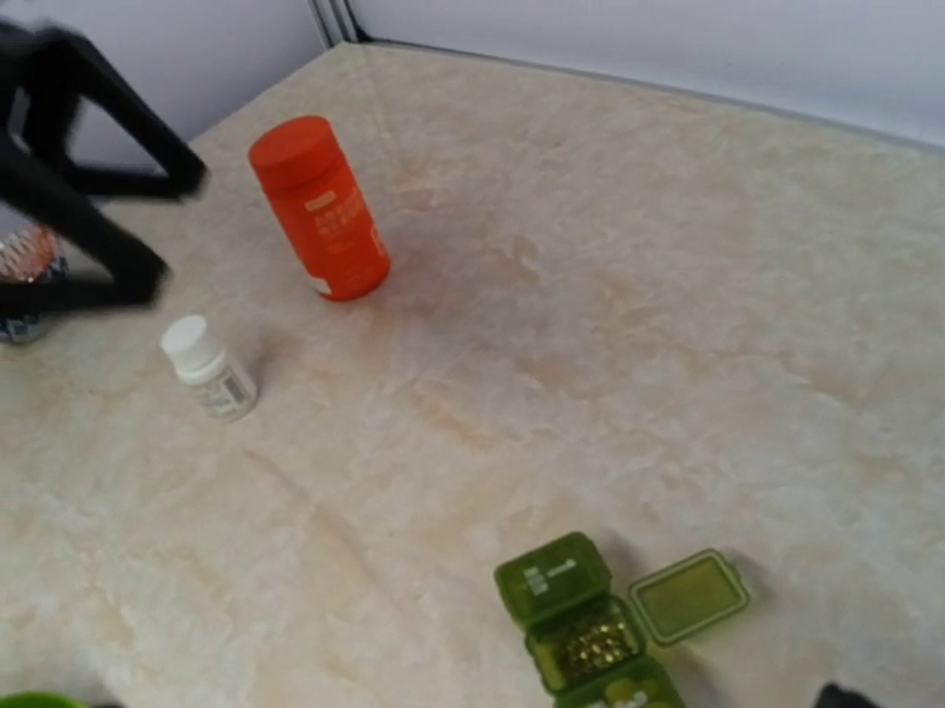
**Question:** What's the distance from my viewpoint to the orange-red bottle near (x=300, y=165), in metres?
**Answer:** 0.407

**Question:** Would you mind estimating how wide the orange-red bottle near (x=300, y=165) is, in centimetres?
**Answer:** 5.0

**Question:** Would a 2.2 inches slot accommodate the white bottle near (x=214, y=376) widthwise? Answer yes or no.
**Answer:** Yes.

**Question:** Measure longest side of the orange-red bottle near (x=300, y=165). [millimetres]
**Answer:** 115

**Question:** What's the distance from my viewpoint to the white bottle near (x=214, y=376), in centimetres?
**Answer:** 40.6

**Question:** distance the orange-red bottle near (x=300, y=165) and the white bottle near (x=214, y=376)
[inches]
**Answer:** 5.0

